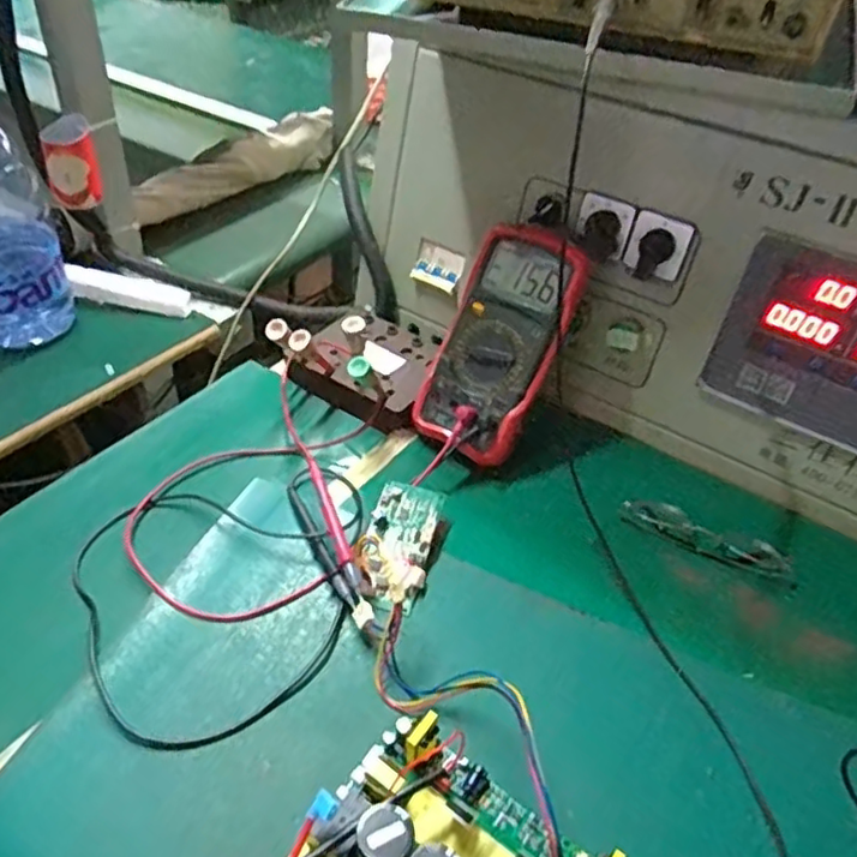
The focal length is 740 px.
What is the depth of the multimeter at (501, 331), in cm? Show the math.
Opposite edges: (557, 233), (459, 454)
Real size ≈ 20.2 cm
Apparent size = √((557 - 459)² + (454 - 233)²) = 242 px
Depth = focal length · real size / apparent size = 740 · 20.2 / 242 = 61.8 cm
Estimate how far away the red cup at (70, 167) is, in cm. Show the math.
Opposite edges: (62, 115), (81, 211)
Real size ≈ 10.4 cm
Apparent size = √((81 - 62)² + (211 - 115)²) = 98 px
Depth = focal length · real size / apparent size = 740 · 10.4 / 98 = 78.5 cm
